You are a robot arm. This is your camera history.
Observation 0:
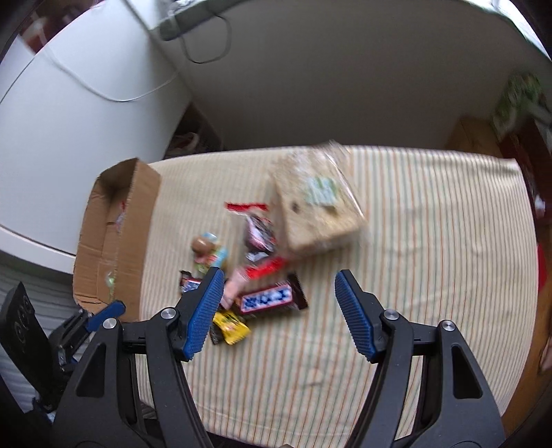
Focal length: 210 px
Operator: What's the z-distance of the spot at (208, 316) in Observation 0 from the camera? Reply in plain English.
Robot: 8.8 centimeters, roughly.
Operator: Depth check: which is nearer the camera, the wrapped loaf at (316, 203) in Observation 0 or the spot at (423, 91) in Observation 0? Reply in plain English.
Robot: The wrapped loaf at (316, 203) in Observation 0, it seems.
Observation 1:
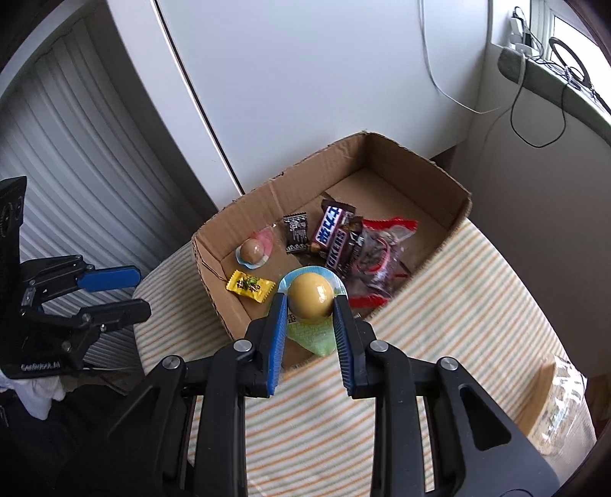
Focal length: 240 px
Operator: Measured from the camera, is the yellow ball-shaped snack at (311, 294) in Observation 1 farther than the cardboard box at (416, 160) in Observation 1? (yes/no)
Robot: No
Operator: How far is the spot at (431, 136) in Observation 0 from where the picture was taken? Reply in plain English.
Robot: Somewhere near 51.7 centimeters.
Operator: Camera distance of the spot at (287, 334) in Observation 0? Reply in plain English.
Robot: The spot at (287, 334) in Observation 0 sits about 20.7 centimeters away.
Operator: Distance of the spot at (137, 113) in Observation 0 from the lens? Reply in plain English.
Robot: The depth is 40.9 centimeters.
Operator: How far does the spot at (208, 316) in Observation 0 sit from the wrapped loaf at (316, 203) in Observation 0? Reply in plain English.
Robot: Somewhere around 15.2 centimeters.
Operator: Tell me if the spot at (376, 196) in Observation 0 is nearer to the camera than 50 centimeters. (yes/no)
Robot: Yes
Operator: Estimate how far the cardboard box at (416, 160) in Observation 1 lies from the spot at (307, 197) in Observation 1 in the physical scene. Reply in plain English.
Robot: About 14.6 centimeters.
